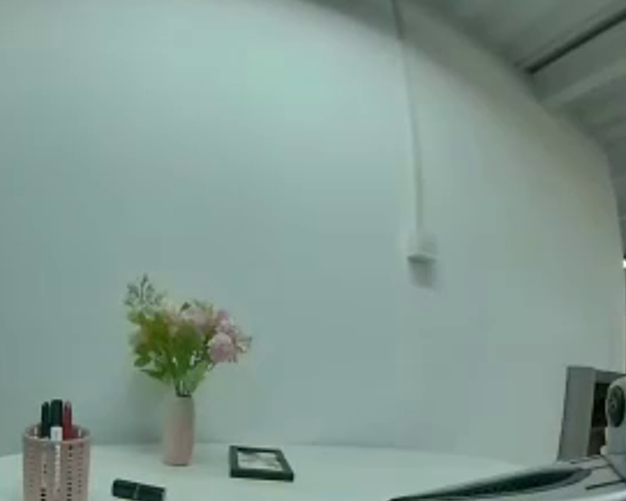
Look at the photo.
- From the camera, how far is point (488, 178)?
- approximately 1475mm
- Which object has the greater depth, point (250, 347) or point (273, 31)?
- point (273, 31)
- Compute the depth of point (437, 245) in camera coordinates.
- approximately 1219mm
